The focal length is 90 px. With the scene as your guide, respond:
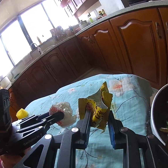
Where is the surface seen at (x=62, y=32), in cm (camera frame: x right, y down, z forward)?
(-48.8, -105.9, 160.9)

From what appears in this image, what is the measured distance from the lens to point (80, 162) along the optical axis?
0.515ft

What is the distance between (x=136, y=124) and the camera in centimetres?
16.5

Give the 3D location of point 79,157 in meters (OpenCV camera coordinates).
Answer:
(-0.021, 0.183, 0.171)

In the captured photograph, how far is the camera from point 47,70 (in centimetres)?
146.6

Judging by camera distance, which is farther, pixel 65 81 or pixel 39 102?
pixel 65 81

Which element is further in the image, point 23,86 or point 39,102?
point 23,86

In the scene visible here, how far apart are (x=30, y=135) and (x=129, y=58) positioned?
891 mm

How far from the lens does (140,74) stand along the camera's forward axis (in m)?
0.750

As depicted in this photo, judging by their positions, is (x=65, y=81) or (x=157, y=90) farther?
(x=65, y=81)

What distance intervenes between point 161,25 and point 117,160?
2.171 ft

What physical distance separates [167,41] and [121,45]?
447 mm

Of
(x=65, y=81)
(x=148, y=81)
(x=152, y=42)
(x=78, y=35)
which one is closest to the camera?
(x=148, y=81)

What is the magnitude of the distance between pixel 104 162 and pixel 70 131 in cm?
14.6

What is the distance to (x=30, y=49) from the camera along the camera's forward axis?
1733mm

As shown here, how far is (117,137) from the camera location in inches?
2.60

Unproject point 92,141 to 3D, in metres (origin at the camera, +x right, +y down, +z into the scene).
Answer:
(0.017, 0.143, 0.192)

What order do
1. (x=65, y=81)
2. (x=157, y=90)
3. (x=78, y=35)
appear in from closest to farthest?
(x=157, y=90) → (x=78, y=35) → (x=65, y=81)

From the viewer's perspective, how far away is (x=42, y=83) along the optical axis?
1502 millimetres

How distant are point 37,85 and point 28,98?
0.349m

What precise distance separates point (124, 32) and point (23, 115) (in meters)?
0.987

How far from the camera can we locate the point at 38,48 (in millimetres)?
1611

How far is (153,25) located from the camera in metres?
0.345
